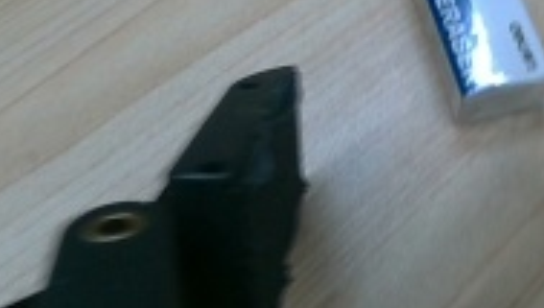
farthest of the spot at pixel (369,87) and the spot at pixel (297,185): the spot at pixel (369,87)
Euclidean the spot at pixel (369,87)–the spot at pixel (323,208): 2.7 centimeters
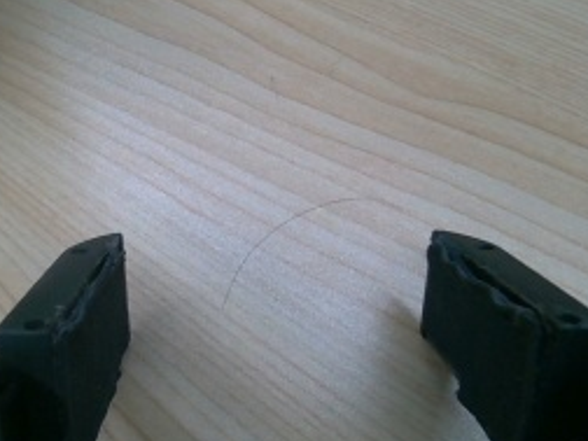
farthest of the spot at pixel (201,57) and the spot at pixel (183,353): the spot at pixel (201,57)
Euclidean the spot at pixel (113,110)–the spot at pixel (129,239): 4.2 centimeters
